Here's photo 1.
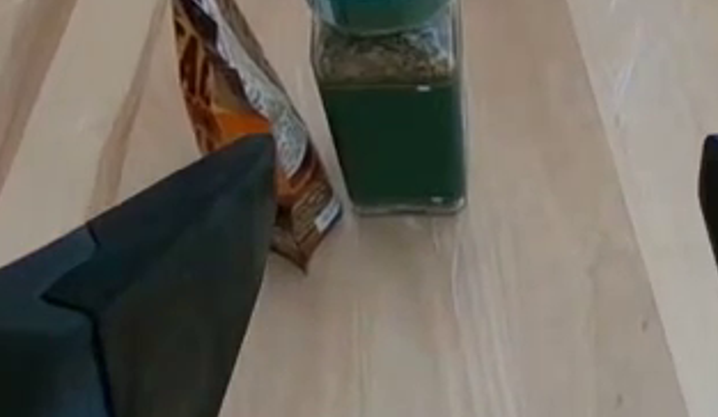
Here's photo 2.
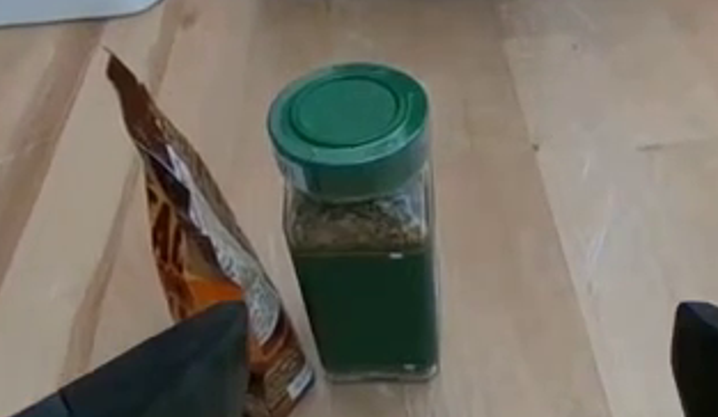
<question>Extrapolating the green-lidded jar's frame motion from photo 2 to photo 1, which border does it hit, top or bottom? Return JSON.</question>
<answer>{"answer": "top"}</answer>
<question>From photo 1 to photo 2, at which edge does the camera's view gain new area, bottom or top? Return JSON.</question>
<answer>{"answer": "top"}</answer>
